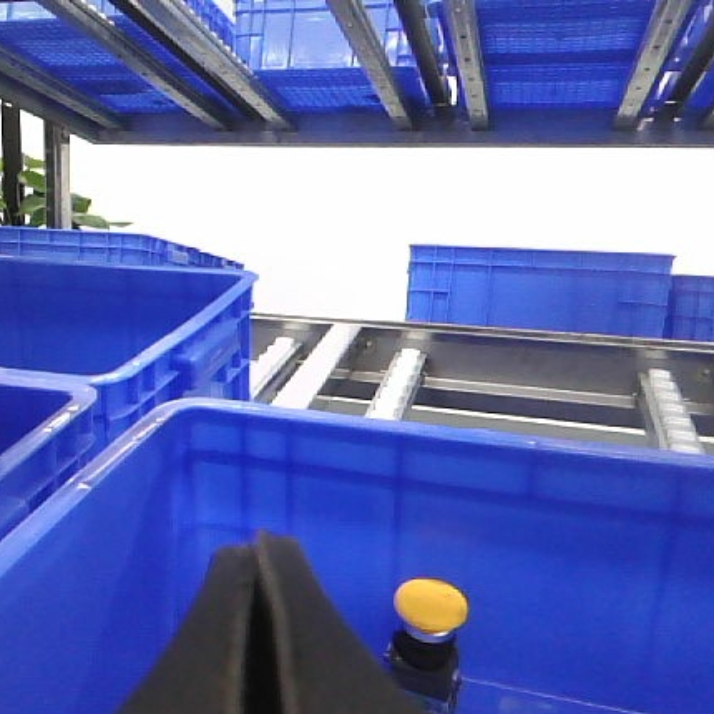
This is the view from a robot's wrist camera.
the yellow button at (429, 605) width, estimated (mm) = 38
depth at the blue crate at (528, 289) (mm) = 1454
